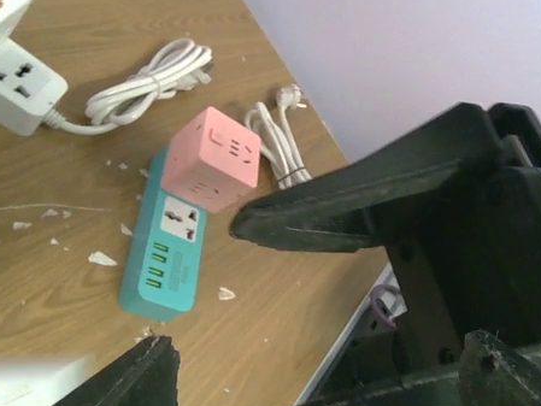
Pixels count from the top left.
Operator: Pixel 446,302 or pixel 24,175: which one is farther away from the camera?
Robot: pixel 24,175
Operator: Pick the farther one: pixel 22,178 or pixel 272,156.
Robot: pixel 272,156
Operator: Find the distance between pixel 287,289 and the camera. Report lengths in m.
Robot: 0.507
